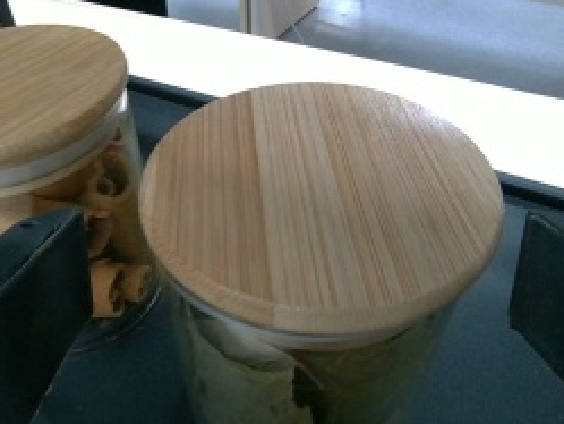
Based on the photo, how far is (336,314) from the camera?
0.078 meters

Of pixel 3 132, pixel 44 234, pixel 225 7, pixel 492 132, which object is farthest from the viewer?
pixel 225 7

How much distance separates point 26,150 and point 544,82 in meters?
1.821

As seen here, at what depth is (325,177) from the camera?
0.101 m

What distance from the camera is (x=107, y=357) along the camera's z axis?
0.160 m

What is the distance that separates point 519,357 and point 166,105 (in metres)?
0.210

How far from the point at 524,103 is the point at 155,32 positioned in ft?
0.926

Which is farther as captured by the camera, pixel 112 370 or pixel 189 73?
pixel 189 73

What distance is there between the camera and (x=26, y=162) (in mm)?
108

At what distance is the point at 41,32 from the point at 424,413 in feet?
0.552

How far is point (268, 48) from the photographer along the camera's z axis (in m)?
0.380

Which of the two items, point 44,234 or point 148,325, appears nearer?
point 44,234

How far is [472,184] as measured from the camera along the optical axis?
0.102m

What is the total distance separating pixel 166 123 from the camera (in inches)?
10.29

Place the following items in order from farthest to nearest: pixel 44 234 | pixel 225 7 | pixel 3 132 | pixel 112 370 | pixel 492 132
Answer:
pixel 225 7 > pixel 492 132 > pixel 112 370 > pixel 3 132 > pixel 44 234

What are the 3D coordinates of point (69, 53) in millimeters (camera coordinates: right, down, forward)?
(-62, -46, 139)

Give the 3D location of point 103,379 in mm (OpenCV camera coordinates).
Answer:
(-57, 53, 154)

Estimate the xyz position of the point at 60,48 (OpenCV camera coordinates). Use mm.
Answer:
(-66, -48, 140)

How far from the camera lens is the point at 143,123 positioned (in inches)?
10.25

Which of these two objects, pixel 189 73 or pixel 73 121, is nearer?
pixel 73 121

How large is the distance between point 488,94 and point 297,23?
1.699 meters

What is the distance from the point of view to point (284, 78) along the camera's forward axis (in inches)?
13.57
